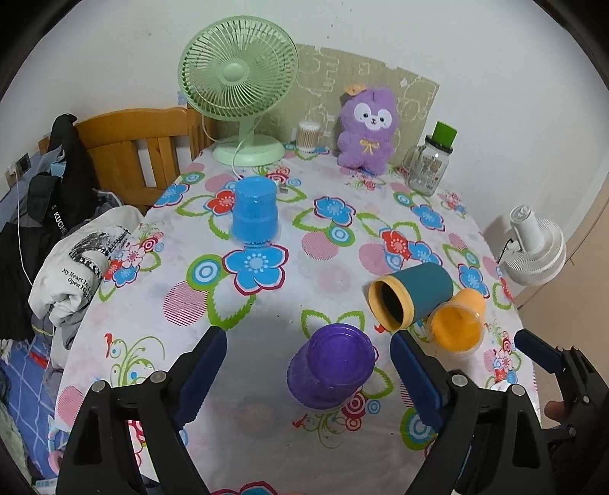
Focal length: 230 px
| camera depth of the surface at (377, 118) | 44.2 cm |
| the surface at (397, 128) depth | 51.7 cm |
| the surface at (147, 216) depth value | 32.9 cm |
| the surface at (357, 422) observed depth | 19.2 cm |
